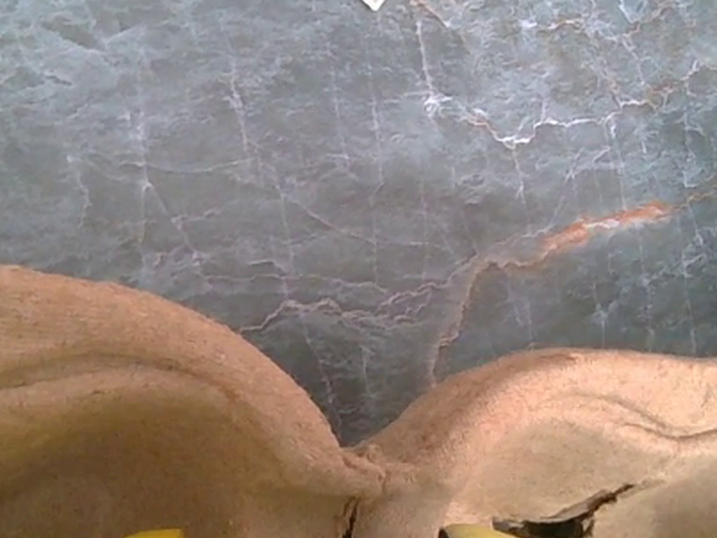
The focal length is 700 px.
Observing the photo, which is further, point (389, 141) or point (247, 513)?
point (389, 141)

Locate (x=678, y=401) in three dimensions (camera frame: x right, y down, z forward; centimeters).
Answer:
(5.1, 2.1, 11.3)

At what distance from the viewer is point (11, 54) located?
12.4cm

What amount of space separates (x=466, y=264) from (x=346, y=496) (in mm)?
98

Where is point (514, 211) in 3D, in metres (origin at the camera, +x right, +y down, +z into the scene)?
(0.040, -0.015, 0.186)

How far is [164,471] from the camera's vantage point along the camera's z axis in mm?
96

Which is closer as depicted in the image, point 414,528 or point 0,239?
point 414,528

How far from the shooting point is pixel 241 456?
0.09 meters

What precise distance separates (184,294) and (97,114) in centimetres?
3.8

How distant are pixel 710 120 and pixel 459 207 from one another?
106 mm

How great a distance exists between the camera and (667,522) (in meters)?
0.13

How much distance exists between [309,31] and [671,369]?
101mm

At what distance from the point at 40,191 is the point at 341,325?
0.225 feet

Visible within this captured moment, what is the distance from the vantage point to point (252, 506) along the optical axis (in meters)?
0.09

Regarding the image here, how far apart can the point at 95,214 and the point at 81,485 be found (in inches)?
2.08

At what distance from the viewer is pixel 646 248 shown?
8.36 inches

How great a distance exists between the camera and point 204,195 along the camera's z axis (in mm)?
142

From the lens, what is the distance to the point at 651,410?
0.11 meters

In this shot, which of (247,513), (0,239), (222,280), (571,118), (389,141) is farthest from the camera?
(571,118)

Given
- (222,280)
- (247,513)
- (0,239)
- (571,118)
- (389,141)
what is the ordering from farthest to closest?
(571,118) > (389,141) > (222,280) > (0,239) > (247,513)

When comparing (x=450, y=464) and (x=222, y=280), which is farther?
(x=222, y=280)

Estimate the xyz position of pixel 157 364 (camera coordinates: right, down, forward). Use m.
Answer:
(-0.026, 0.013, 0.090)

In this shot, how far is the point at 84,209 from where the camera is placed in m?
0.13
